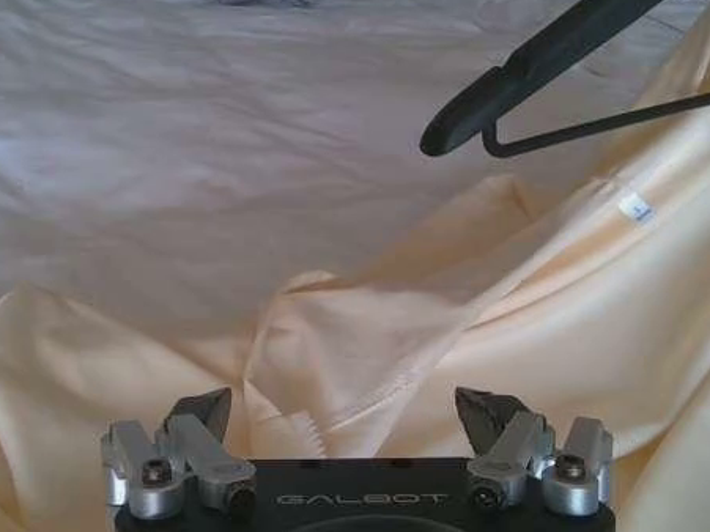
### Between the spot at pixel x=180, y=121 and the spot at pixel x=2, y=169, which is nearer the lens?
The spot at pixel x=2, y=169, I think.

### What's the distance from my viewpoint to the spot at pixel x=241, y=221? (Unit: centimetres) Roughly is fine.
Close to 51 centimetres.

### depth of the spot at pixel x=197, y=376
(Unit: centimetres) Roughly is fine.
It's about 31 centimetres away.

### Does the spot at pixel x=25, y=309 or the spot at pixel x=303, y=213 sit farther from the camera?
The spot at pixel x=303, y=213 is more distant.

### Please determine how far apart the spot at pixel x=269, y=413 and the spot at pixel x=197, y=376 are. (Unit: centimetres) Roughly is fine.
It's about 4 centimetres.

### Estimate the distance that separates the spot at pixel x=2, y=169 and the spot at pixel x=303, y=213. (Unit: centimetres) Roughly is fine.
approx 28 centimetres

